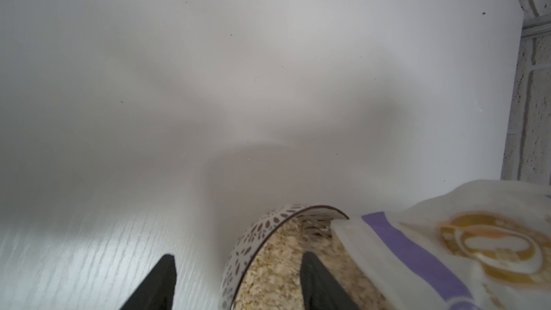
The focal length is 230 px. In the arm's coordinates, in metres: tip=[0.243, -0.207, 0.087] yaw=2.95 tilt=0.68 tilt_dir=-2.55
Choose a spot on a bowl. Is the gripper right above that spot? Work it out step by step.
Bowl: pixel (258, 235)
Where the gripper would land: (189, 205)
Gap right in the picture ≈ 0.026 m
Gap up in the picture ≈ -0.007 m
Picture right, in the arm's axes = (cos(yaw), sin(yaw)) = (cos(2.95), sin(2.95)) = (-0.982, 0.190)
Picture up, in the arm's axes = (-sin(yaw), cos(yaw)) = (-0.190, -0.982)
Move = gap right × picture right + gap up × picture up = 0.026 × (-0.982, 0.190) + (-0.007) × (-0.190, -0.982) = (-0.024, 0.012) m
Goal = tip + move = (0.243, -0.207) + (-0.024, 0.012) = (0.219, -0.195) m
Distance to move = √((-0.024)² + 0.012²) = 0.027 m
Lined up (within 0.02 m)? 0.027 ≥ 0.02, so no
